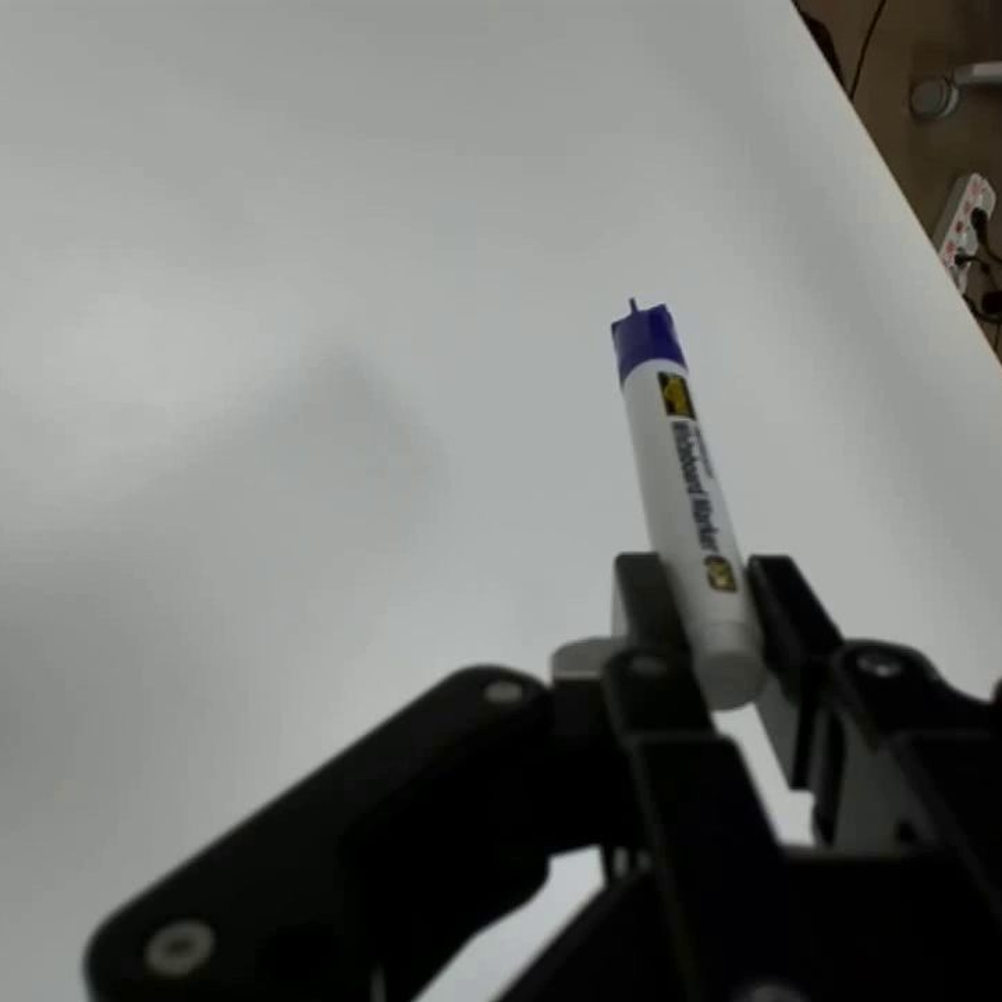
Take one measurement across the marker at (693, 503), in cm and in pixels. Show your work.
True size ~ 1.4 cm
Opposite edges: (644, 519), (723, 495)
Size in the image = sqrt((723 - 644)**2 + (519 - 495)**2) = 83 px
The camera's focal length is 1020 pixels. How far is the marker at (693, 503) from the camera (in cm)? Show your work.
Distance = focal length * true size / size in the image = 1020 * 1.4 / 83 = 17.2 cm
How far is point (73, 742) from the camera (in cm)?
27.7
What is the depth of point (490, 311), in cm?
35.4
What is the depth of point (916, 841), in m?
0.097
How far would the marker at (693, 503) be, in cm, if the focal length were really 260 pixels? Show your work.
Distance = focal length * true size / size in the image = 260 * 1.4 / 83 = 4.4 cm
